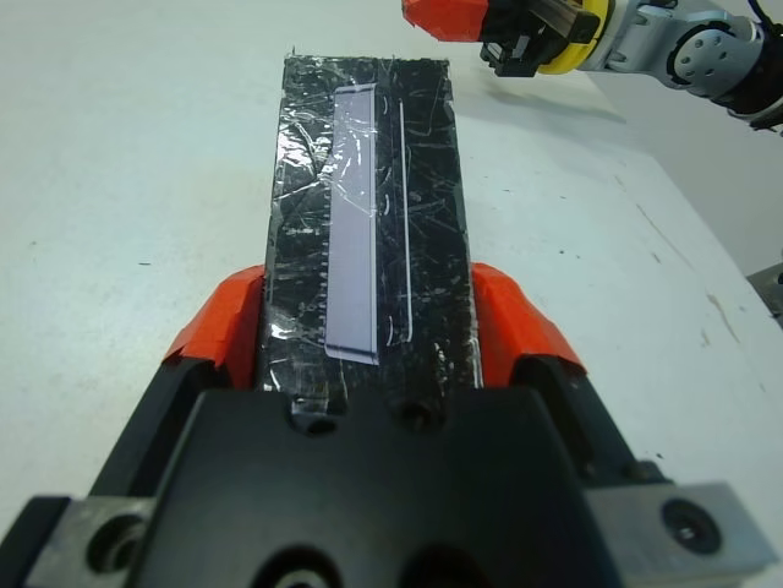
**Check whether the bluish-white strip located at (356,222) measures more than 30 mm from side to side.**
No

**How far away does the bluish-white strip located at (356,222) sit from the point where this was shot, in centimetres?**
11.2

